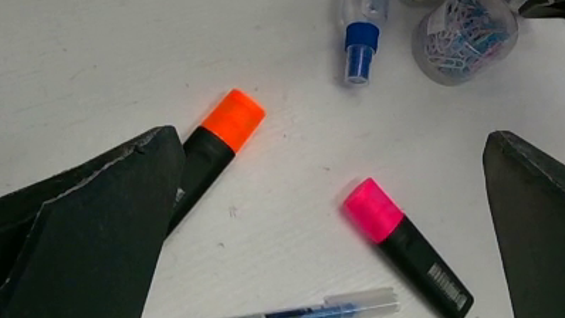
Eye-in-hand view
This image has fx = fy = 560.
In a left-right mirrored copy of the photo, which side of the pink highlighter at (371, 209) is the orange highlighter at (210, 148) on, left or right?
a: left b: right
b
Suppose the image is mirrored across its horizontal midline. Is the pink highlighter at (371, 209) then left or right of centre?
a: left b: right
b
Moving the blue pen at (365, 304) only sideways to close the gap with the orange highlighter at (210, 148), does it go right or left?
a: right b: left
b
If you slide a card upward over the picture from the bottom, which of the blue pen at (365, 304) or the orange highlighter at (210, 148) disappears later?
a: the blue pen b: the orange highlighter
b
